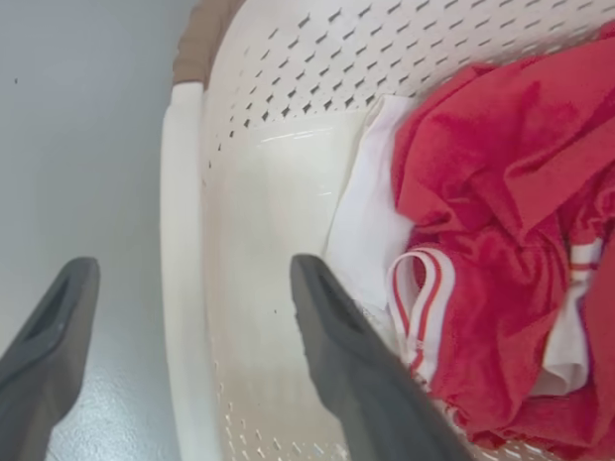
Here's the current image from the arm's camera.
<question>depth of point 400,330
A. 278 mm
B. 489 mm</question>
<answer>A</answer>
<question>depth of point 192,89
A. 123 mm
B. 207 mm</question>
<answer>A</answer>
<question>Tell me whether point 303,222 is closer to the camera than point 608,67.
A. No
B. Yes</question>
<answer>A</answer>
